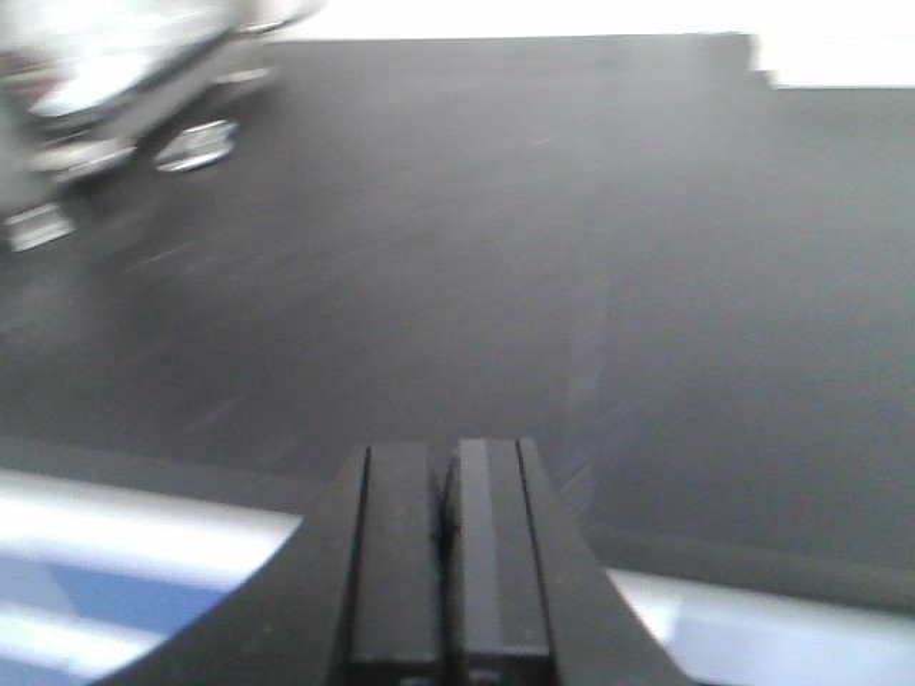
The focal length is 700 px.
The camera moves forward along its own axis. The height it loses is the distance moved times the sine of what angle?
~38 deg
